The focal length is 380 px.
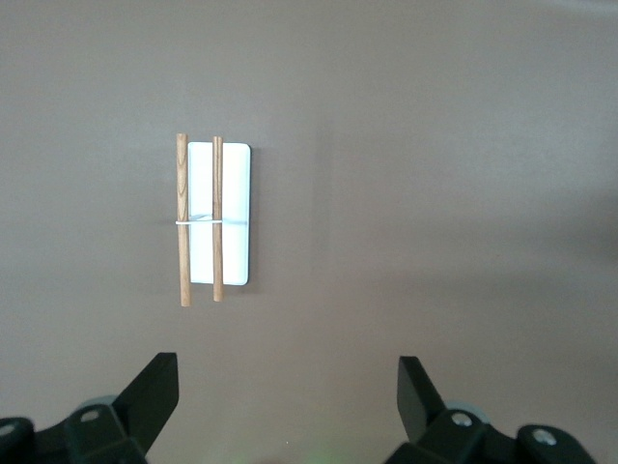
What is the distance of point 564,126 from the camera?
59.7 cm

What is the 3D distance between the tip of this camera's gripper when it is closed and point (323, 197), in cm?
48.2

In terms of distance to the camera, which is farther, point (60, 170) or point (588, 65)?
point (60, 170)

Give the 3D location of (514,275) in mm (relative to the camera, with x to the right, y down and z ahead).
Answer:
(344, 68, 633)

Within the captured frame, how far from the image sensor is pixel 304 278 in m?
0.649

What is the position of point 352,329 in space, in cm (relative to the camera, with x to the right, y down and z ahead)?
(7.2, 16.3, 65.7)

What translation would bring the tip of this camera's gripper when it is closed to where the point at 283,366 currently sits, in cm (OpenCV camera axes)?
(-4.1, 17.3, 50.8)

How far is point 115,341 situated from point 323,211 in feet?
1.467

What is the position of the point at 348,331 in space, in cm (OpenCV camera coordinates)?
(6.3, 16.7, 65.8)

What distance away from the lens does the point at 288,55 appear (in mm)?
600

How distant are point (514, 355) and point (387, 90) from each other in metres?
0.503

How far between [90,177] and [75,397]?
414 mm

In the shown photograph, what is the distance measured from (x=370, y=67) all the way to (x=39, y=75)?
55.0 centimetres

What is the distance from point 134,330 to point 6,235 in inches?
11.05

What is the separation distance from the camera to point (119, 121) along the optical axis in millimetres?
625

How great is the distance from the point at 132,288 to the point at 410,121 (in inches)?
21.98

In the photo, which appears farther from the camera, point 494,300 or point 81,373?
point 81,373

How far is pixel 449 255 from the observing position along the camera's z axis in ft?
2.076

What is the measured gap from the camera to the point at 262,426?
69.0 cm

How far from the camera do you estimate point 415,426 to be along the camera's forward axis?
0.132m

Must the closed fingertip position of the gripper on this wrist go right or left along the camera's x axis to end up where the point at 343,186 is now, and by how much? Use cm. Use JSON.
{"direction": "right", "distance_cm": 6.2}

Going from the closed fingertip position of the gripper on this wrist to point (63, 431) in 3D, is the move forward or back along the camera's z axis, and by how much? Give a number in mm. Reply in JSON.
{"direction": "back", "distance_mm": 65}

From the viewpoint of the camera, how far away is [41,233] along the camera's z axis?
65.6 centimetres

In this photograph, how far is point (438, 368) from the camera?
0.660 m
